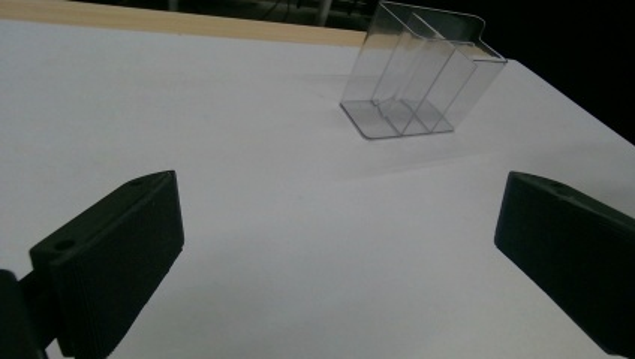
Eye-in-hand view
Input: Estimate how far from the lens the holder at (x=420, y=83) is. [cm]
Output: 27.0 cm
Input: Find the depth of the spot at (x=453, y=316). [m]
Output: 0.206 m
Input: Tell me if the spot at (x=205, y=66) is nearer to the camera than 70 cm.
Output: Yes
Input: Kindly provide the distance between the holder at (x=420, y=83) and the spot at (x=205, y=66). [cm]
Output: 20.0 cm
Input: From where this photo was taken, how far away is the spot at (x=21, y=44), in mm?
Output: 261 mm
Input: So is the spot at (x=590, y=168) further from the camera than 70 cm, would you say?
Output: No
